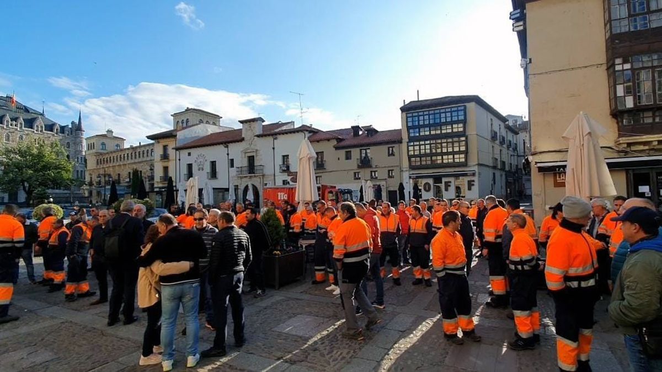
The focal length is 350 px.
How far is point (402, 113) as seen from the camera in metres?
36.3

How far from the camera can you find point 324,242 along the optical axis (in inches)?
334

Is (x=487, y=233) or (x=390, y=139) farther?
(x=390, y=139)

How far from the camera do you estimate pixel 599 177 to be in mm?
7027

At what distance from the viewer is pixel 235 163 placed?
143ft

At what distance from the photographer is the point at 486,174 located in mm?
35438

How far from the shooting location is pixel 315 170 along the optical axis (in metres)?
39.8

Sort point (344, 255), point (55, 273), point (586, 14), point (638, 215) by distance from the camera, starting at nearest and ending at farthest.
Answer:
point (638, 215), point (344, 255), point (55, 273), point (586, 14)

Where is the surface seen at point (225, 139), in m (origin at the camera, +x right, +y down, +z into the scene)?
(-13.33, -5.95, 44.81)

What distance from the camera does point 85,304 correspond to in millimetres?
7059

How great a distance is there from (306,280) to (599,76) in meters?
15.5

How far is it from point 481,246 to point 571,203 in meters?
6.46

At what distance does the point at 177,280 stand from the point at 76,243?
5097 millimetres

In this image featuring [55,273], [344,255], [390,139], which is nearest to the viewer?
[344,255]

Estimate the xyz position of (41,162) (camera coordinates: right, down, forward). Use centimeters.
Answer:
(-3539, -290, 4322)

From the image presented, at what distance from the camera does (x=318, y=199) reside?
1100 centimetres

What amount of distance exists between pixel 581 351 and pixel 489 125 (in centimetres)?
3758

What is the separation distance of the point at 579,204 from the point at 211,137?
48495mm

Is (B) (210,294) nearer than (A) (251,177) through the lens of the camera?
Yes

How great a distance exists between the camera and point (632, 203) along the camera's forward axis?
12.6 ft

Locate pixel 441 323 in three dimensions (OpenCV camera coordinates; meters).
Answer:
(1.70, 2.12, 5.43)

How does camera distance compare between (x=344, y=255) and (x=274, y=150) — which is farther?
(x=274, y=150)

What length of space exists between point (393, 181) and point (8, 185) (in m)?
44.6
